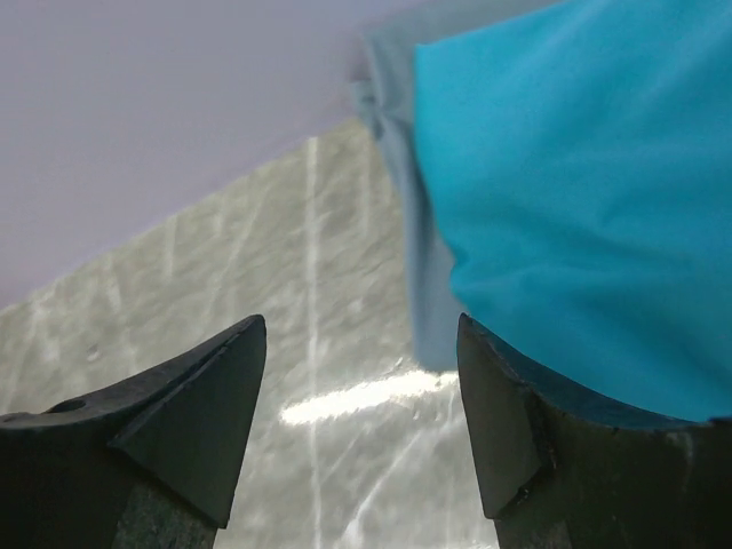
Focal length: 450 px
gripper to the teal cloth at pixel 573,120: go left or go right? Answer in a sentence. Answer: The side of the gripper that the teal cloth at pixel 573,120 is on is the right.
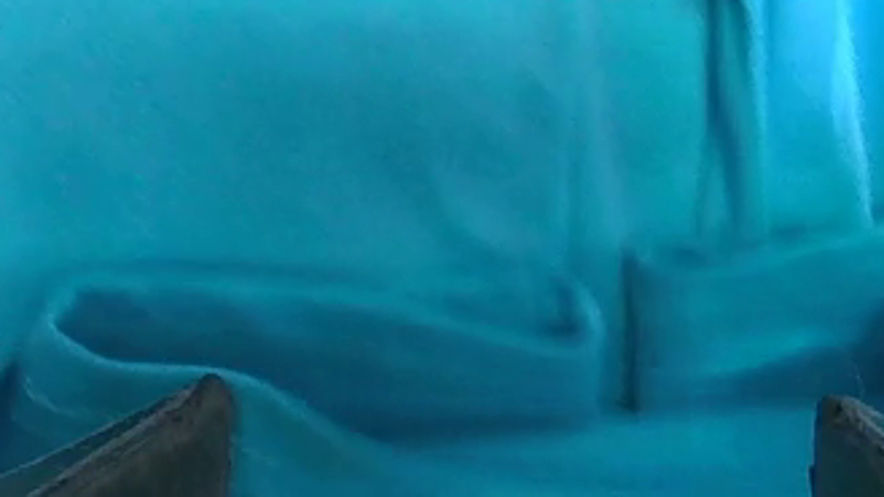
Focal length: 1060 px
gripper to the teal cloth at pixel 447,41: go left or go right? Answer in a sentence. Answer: The side of the gripper that the teal cloth at pixel 447,41 is on is the left.
